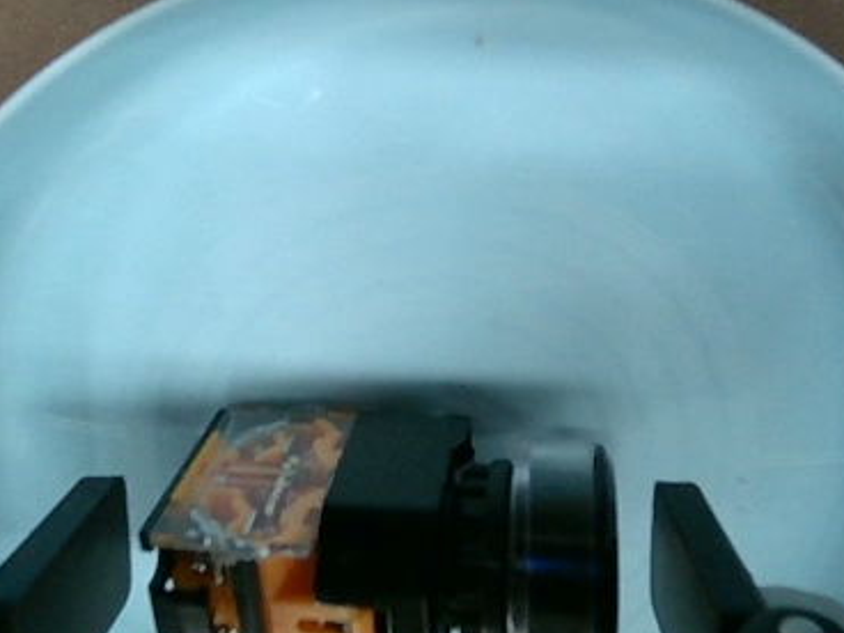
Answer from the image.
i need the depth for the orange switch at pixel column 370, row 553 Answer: 0.123 m
